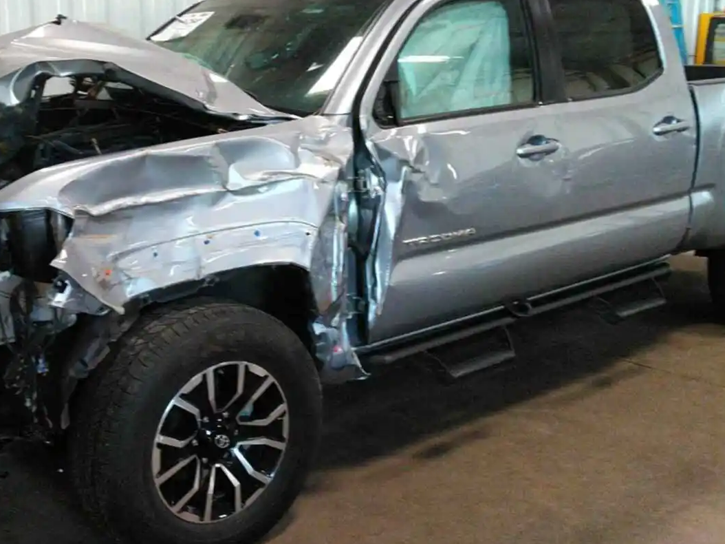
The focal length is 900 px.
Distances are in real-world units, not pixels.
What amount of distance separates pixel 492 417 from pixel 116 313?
1.89m

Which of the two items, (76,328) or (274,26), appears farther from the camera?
(274,26)

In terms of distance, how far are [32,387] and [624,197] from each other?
99.9 inches

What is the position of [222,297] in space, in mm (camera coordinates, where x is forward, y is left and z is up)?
(2775, 435, -77)

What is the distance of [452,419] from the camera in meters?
3.74

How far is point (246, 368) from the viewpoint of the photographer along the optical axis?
2.57 m

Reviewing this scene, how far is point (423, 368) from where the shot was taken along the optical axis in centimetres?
426

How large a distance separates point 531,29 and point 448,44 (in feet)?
1.43

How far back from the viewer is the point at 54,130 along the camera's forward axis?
10.1 feet

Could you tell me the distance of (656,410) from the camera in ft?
12.8

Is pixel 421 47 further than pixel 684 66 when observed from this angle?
No

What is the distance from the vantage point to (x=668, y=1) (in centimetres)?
1135

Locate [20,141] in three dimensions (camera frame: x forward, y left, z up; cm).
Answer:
(251, 99, 38)

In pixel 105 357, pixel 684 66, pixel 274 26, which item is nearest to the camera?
pixel 105 357

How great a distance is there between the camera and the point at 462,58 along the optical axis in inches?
130

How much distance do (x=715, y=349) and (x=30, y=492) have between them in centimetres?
331

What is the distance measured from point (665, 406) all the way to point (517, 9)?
176 centimetres

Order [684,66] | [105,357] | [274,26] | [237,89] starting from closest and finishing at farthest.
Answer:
[105,357], [237,89], [274,26], [684,66]

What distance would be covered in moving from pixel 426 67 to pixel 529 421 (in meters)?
1.50

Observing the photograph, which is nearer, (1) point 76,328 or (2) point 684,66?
(1) point 76,328

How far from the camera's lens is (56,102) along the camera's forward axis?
3.30 metres

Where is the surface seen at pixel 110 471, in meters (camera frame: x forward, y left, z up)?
(2.34, 0.66, -0.52)

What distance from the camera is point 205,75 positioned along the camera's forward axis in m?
2.81
